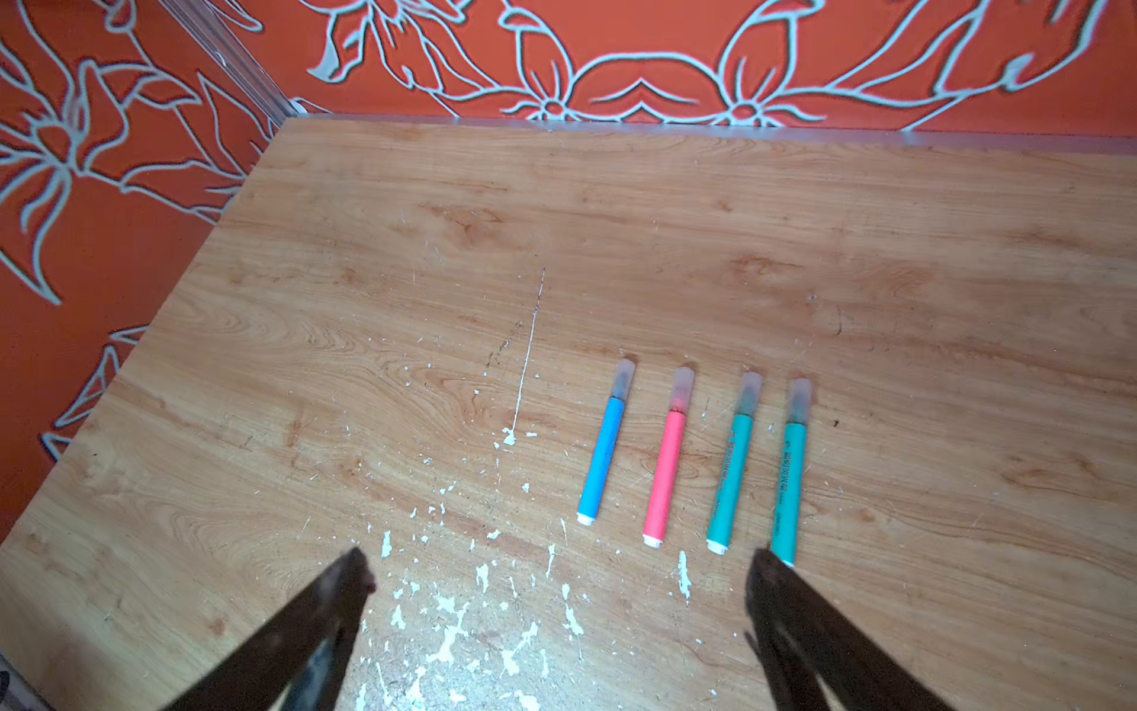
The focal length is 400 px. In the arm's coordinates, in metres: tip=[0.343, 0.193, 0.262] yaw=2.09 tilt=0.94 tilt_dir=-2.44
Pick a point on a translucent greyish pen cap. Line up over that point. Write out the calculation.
Translucent greyish pen cap: at (623, 378)
Where the gripper would land: (631, 556)
Gap right in the picture ~ 0.007 m (measured parallel to the ground, though from here the point appears left of the landing spot)
Gap up in the picture ~ 0.134 m
Picture right, in the arm's axes = (cos(yaw), sin(yaw)) = (cos(2.09), sin(2.09)) = (-0.496, 0.868)
Picture up, in the arm's axes = (-sin(yaw), cos(yaw)) = (-0.868, -0.496)
Move = gap right * picture right + gap up * picture up = 0.007 * (-0.496, 0.868) + 0.134 * (-0.868, -0.496) = (-0.120, -0.060) m
Target = tip + move = (0.343, 0.193) + (-0.120, -0.060) = (0.223, 0.133) m
Length of the move = sqrt((-0.120)**2 + (-0.060)**2) = 0.134 m
Lined up to begin with (within 0.02 m)? 0.134 >= 0.02, so no
